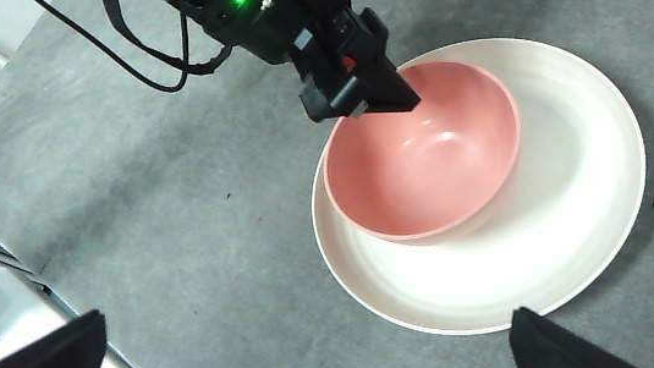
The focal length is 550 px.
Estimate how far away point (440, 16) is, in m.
0.43
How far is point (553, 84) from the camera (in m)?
0.35
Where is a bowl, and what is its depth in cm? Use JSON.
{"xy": [413, 174], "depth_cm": 38.1}
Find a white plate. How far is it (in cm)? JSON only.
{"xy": [560, 219], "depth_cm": 32.4}
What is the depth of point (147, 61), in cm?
59.7
